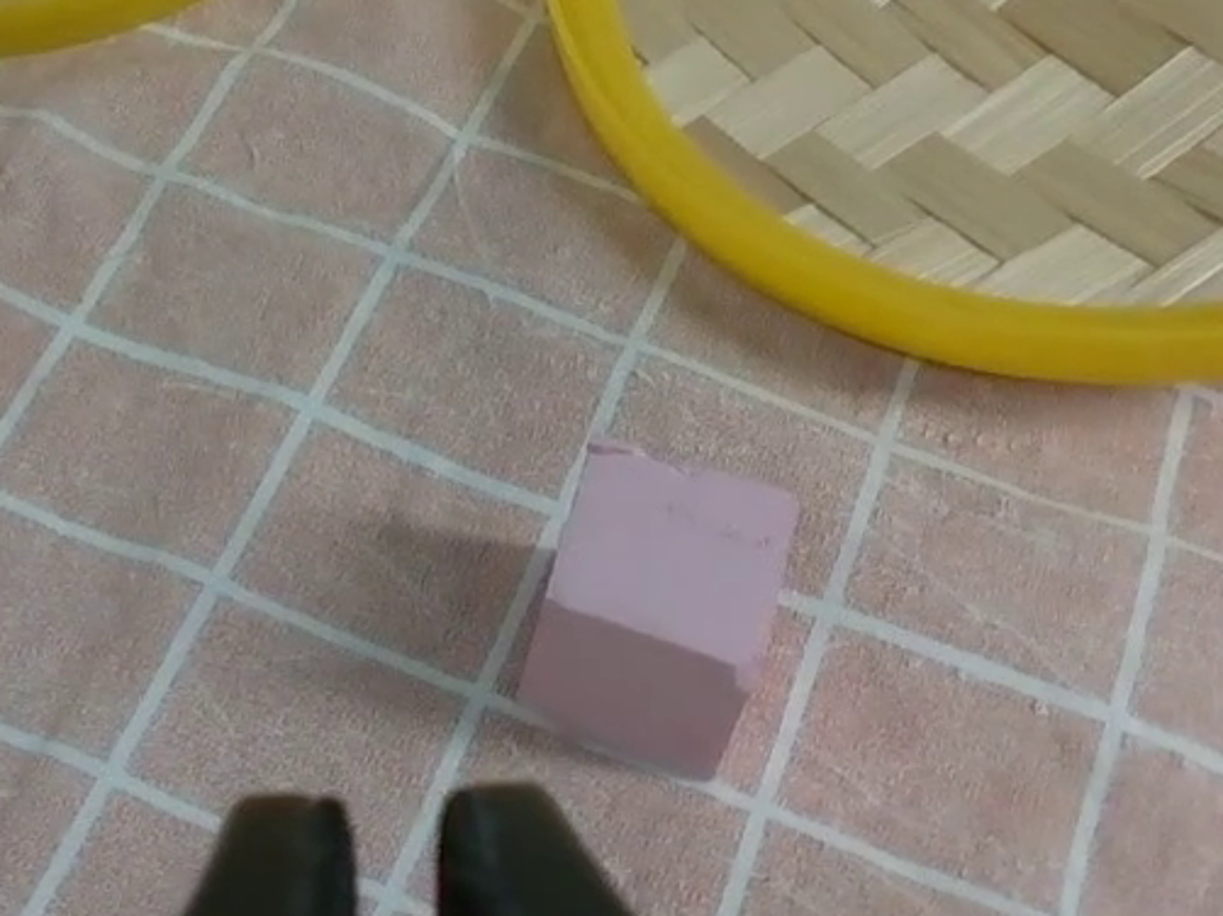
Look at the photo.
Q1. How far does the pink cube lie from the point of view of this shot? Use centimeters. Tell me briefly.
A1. The distance between the lens and the pink cube is 34.0 cm.

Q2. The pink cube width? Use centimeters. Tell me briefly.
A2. Side to side, the width of the pink cube is about 3.4 cm.

